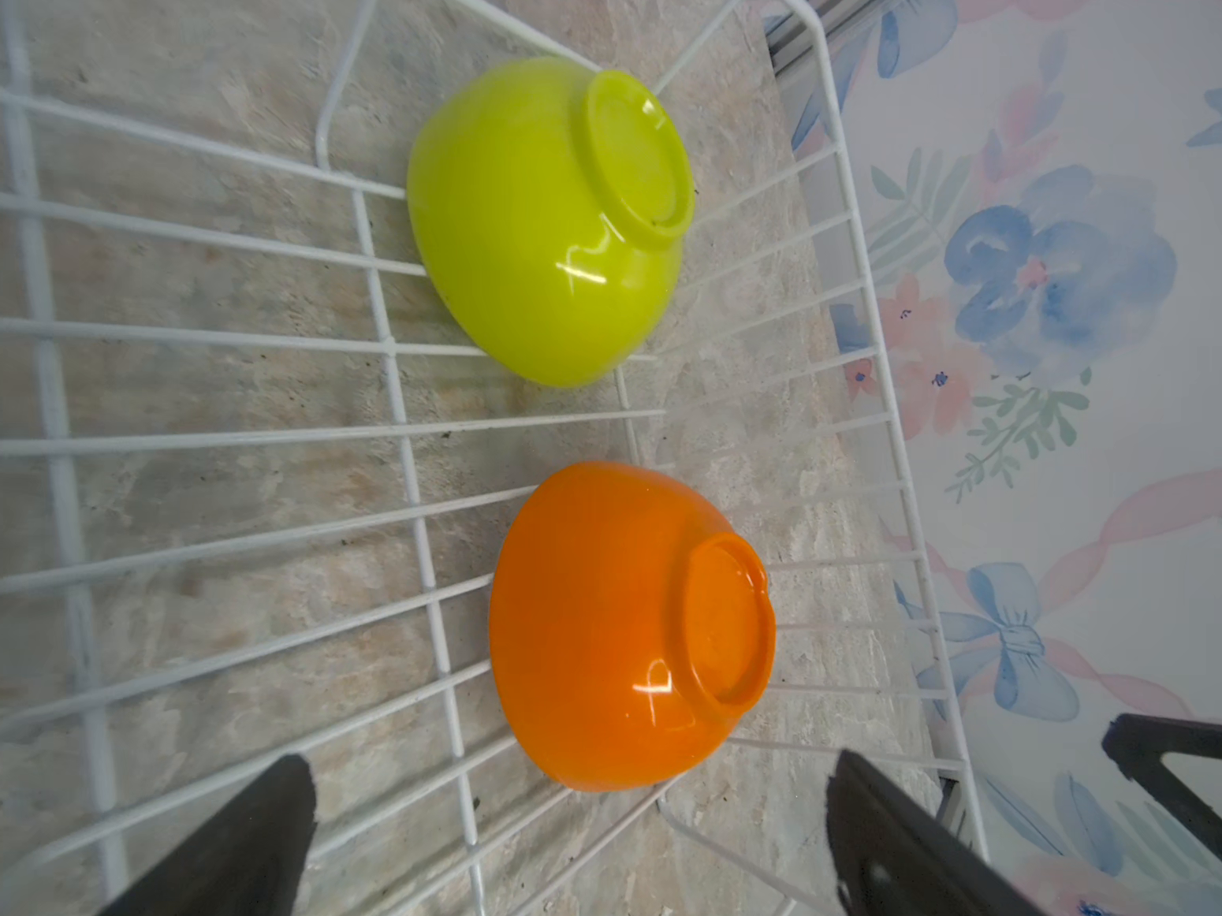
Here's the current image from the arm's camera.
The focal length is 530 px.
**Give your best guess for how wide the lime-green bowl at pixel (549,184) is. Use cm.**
9.9

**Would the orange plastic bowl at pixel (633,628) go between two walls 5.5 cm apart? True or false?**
False.

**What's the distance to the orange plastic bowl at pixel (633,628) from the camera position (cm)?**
15.6

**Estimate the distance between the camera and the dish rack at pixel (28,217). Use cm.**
13.6

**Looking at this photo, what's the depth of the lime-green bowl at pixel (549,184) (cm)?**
16.0

